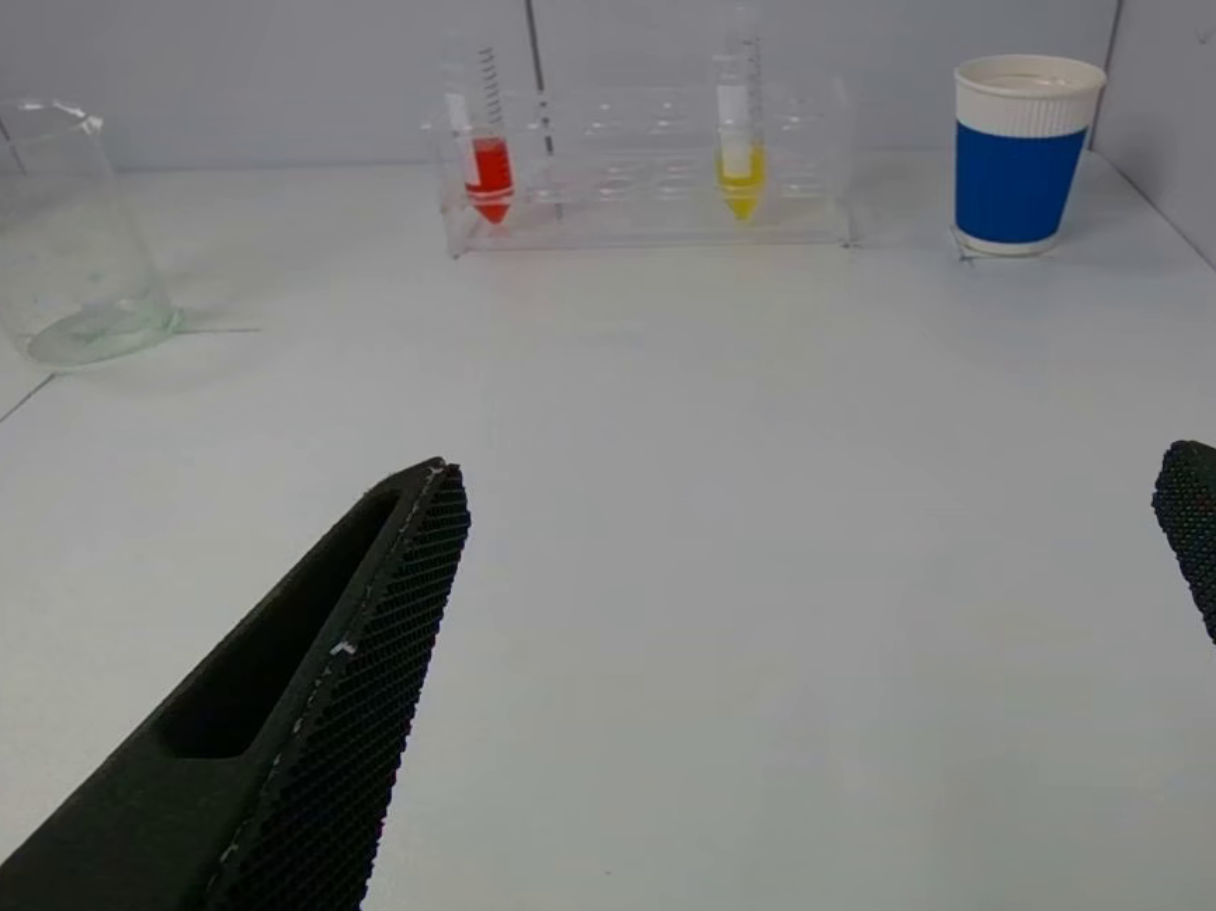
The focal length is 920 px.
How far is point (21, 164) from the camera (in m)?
0.389
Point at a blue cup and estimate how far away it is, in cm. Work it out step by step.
Location: (1024, 100)
Edges: (956, 155), (1080, 155)
Size in pixels = 1080 - 956 = 124 px
Real size ≈ 6.4 cm
Distance from the camera = focal length × real size / size in pixels = 920 × 6.4 / 124 = 47.5 cm
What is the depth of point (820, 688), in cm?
27.2
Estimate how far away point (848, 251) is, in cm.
52.4
